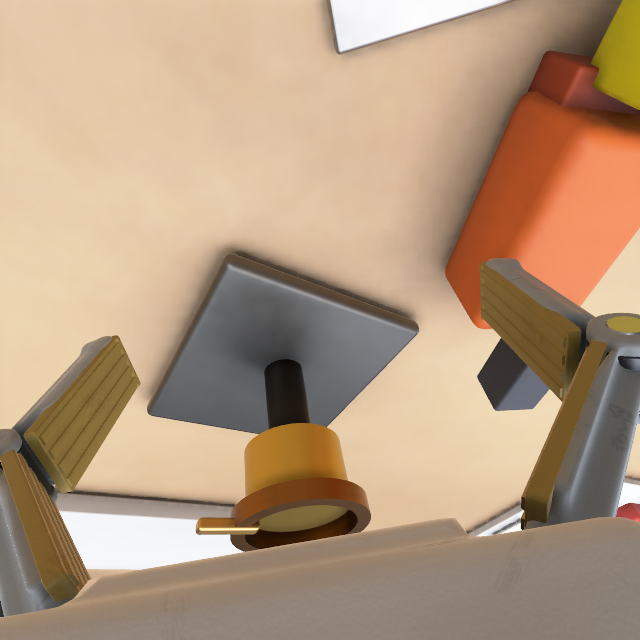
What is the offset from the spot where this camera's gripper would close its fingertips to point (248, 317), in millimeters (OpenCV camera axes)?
(-35, -3, 77)

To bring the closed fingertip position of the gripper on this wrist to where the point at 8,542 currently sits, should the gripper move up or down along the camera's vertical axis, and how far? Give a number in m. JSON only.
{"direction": "down", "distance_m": 0.047}

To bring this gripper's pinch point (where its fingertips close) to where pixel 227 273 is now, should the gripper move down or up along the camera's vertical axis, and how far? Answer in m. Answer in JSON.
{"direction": "up", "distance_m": 0.027}

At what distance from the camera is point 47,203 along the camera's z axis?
0.200 meters

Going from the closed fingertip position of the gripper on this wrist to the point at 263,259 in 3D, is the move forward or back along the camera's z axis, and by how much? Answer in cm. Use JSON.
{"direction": "forward", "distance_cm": 6.9}

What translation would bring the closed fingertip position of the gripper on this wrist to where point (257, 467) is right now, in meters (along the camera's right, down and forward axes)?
(-0.025, 0.074, 0.046)

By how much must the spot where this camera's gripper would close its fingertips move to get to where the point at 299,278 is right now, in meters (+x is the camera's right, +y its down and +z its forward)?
(-0.004, -0.026, 0.075)

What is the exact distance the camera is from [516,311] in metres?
0.139

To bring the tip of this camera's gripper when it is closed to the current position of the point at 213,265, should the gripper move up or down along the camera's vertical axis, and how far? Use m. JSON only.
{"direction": "up", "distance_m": 0.033}

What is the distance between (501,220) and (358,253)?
7.9 cm

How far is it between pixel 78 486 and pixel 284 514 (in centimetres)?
25.7

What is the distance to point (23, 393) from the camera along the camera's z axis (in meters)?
0.286

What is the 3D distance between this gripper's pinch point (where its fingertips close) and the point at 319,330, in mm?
95

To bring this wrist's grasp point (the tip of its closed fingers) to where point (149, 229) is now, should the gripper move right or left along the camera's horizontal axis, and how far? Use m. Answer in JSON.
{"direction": "left", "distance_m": 0.080}

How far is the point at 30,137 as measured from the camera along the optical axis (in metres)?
0.179

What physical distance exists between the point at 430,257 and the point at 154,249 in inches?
6.27

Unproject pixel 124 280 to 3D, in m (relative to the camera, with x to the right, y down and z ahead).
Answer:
(-0.109, -0.022, 0.236)

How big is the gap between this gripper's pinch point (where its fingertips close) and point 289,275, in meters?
0.076

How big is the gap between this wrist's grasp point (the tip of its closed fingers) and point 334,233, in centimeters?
8.3

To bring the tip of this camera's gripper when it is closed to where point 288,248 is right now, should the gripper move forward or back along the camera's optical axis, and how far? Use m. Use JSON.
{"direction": "forward", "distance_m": 0.066}
